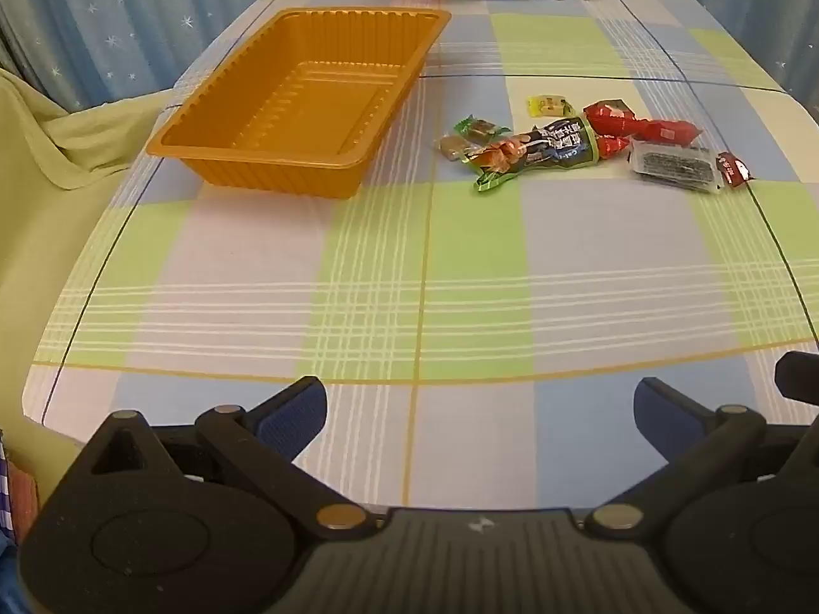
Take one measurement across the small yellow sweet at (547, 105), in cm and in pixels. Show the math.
Actual span ≈ 4.5 cm
Edges: (527, 106), (572, 105)
Apparent span = √((572 - 527)² + (106 - 105)²) = 45 px
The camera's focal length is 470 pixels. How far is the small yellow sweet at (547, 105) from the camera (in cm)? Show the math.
Distance from the camera = focal length · actual span / apparent span = 470 · 4.5 / 45 = 47.0 cm
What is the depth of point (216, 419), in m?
0.083
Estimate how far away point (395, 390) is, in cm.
27.4
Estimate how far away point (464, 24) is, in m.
0.572
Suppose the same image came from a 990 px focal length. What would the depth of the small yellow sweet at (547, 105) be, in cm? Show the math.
Distance from the camera = focal length · actual span / apparent span = 990 · 4.5 / 45 = 99.0 cm
